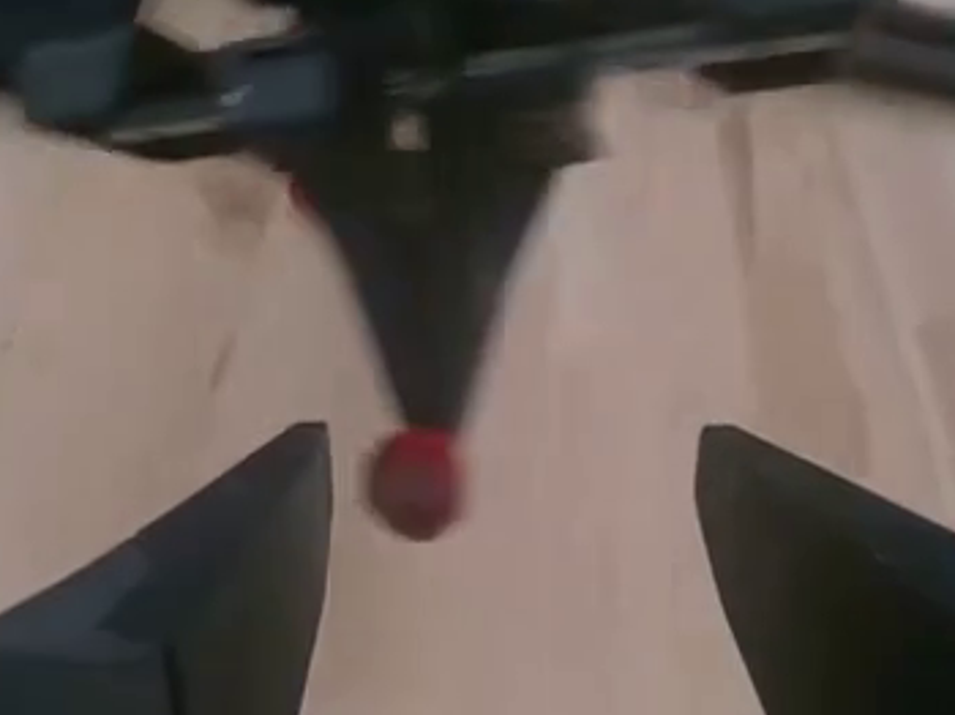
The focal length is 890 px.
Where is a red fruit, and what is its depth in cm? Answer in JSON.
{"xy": [413, 468], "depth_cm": 16.8}
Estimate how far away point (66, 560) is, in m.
0.316
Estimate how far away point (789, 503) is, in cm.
8.1
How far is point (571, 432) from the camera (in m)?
0.379
